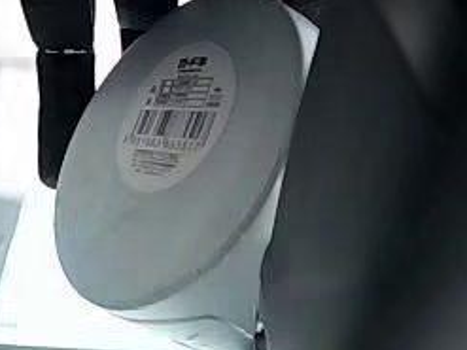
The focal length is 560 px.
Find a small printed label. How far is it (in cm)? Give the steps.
Pixel: (178, 116)
Edge pixels: (129, 186), (222, 48)
Size in pixels = √((222 - 129)² + (186 - 48)²) = 166 px
True size ≈ 3.2 cm
Distance from the camera = focal length × true size / size in pixels = 560 × 3.2 / 166 = 10.8 cm
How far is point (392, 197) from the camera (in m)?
0.05
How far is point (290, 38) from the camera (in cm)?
9.7
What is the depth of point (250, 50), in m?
0.10
